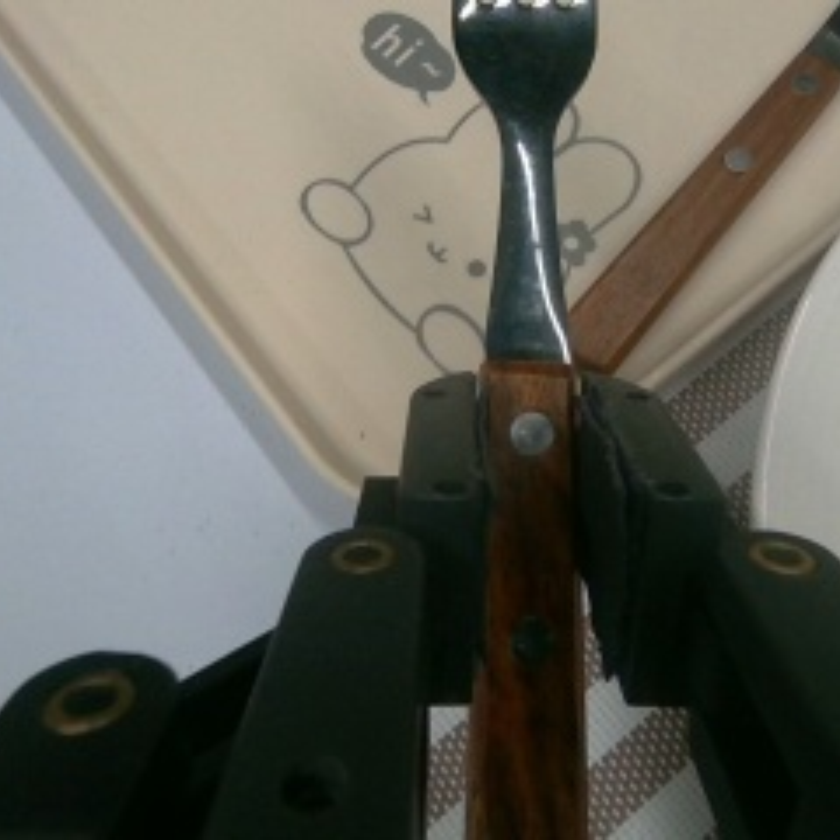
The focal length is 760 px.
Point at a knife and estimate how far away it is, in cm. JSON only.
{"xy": [614, 313], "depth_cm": 16.6}
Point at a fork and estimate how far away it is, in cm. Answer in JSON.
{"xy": [523, 40], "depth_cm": 10.9}
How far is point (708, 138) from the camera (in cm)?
18.6
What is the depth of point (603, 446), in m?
0.08
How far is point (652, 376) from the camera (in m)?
0.16
